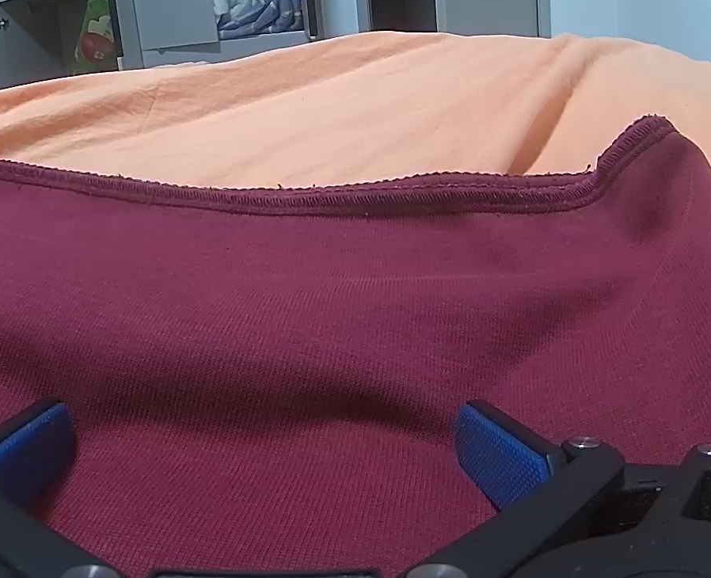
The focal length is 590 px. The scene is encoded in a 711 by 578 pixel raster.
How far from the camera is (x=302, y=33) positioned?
2.646 meters

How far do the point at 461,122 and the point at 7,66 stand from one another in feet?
10.744

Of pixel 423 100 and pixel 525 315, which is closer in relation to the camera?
pixel 525 315

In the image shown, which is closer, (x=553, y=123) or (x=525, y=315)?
(x=525, y=315)

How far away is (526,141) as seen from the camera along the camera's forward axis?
34.2cm

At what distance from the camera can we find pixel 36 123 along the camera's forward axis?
396mm

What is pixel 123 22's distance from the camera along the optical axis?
7.761 ft

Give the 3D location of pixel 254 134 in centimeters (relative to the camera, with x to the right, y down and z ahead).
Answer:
(-6.9, -10.9, 40.1)

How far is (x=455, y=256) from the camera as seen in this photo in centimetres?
17.5

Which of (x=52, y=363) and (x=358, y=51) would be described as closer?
(x=52, y=363)

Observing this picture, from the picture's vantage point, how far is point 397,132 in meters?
0.377

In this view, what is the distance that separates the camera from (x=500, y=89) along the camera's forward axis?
1.462ft

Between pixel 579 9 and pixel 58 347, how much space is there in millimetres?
3059

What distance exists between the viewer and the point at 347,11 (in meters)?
2.609

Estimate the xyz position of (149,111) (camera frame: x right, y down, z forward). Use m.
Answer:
(-0.164, -0.144, 0.441)

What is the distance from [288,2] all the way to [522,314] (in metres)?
2.828

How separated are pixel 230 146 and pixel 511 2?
2488mm

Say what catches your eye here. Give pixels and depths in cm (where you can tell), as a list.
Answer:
- orange bed (337, 95): 48.3 cm
- maroon garment (258, 293)
